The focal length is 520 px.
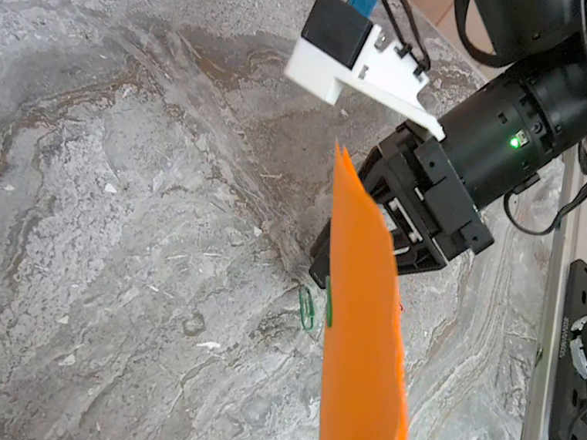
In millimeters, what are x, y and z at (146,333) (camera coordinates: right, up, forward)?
(-74, -57, 283)

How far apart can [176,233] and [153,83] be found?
9.7 centimetres

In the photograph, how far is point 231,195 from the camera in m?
0.345

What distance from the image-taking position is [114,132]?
0.331 meters

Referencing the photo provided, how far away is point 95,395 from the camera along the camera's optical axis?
0.849ft

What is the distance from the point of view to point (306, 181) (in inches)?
14.89

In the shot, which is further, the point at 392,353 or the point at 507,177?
the point at 507,177

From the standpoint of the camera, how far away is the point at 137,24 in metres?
0.375

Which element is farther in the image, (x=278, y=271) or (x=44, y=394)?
(x=278, y=271)

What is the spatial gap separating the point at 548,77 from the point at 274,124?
19.1 centimetres

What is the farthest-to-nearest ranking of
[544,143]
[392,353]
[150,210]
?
[150,210] → [544,143] → [392,353]

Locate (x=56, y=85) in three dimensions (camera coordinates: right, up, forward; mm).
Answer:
(-127, 66, 330)

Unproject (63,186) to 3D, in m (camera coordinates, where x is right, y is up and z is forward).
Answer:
(-0.116, 0.014, 0.303)

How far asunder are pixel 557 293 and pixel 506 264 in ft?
0.213

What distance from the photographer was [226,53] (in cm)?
39.8

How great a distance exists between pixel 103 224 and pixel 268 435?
13.8cm

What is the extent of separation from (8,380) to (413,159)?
0.701 feet

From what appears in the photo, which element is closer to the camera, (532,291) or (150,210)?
(150,210)

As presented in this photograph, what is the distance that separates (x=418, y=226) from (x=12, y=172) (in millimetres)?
208

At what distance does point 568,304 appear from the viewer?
0.440 meters

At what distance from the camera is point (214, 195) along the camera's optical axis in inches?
13.37

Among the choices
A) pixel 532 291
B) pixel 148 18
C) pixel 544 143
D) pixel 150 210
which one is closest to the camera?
pixel 544 143

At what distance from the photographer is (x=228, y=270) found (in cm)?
31.9
